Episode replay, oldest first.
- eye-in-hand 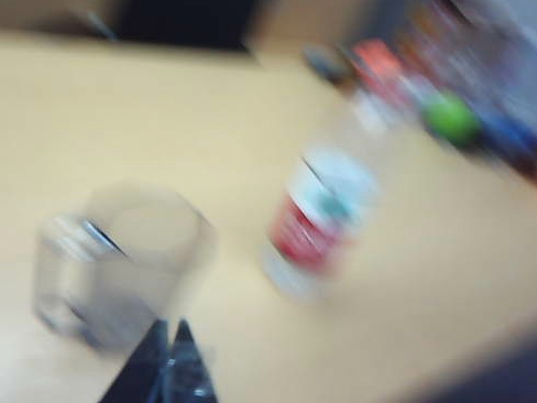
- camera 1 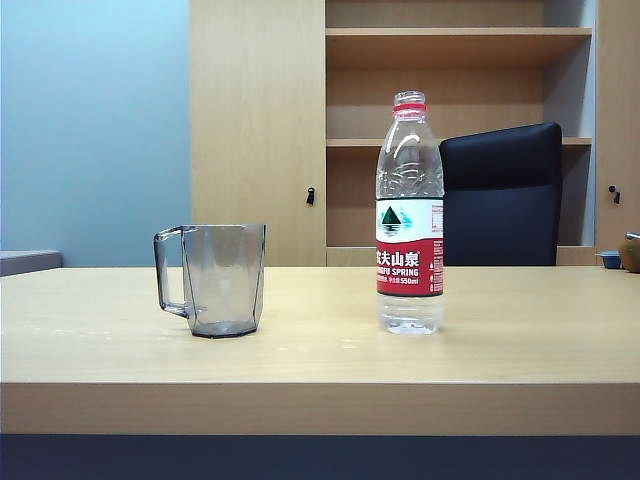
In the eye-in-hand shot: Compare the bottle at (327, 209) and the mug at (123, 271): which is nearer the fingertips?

The mug

